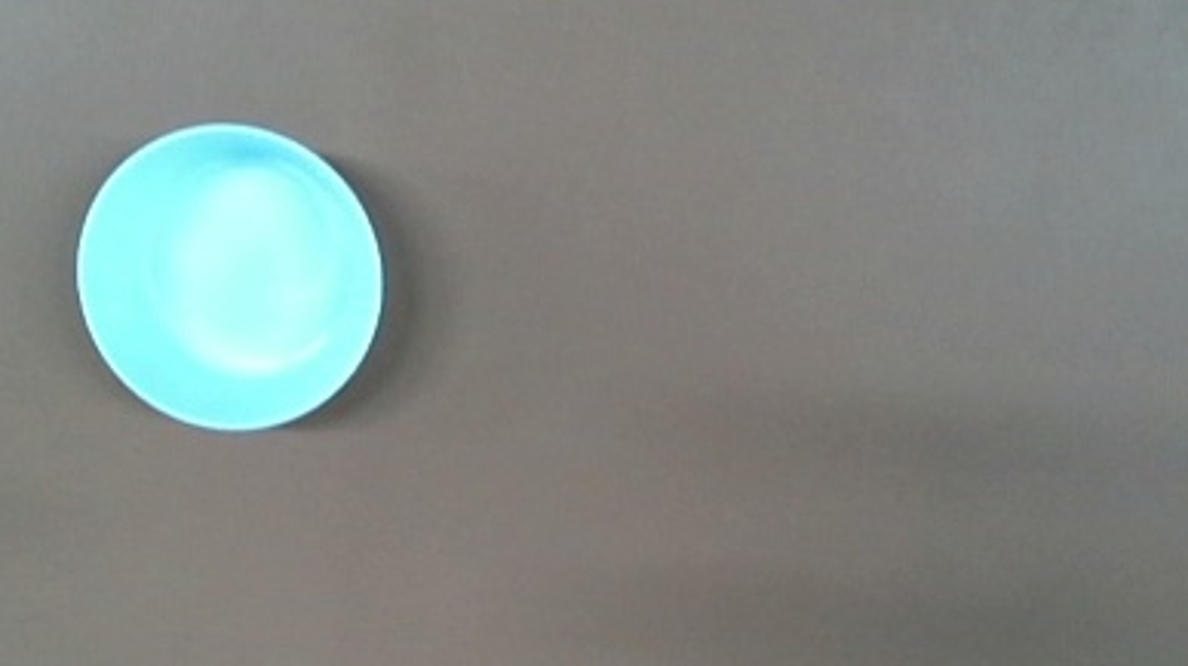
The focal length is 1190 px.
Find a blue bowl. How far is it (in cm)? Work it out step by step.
Position in the image: (231, 274)
Endpoints: (78, 276), (382, 276)
Size in the image = 382 - 78 = 304 px
Physical size ~ 12.0 cm
Depth = focal length * physical size / size in the image = 1190 * 12.0 / 304 = 47.0 cm
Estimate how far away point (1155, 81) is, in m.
0.480
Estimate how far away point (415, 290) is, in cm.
50.7
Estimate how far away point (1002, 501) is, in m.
0.521
